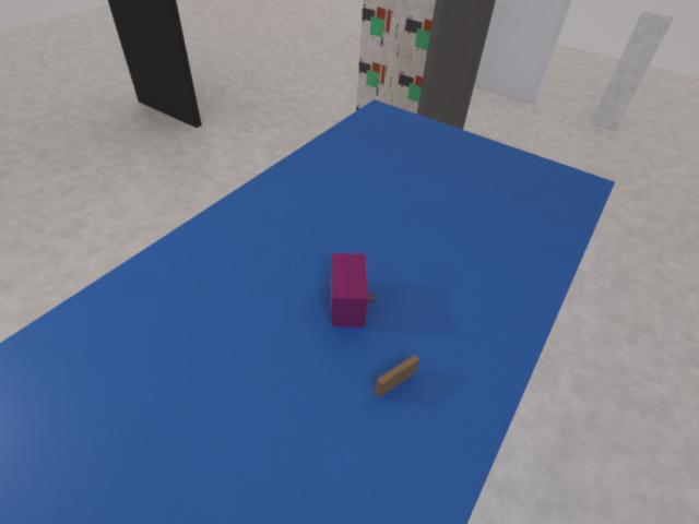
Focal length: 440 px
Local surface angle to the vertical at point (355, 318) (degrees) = 0
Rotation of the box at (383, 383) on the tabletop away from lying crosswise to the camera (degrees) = 36
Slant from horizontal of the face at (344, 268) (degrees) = 0
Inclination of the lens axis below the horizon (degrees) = 45
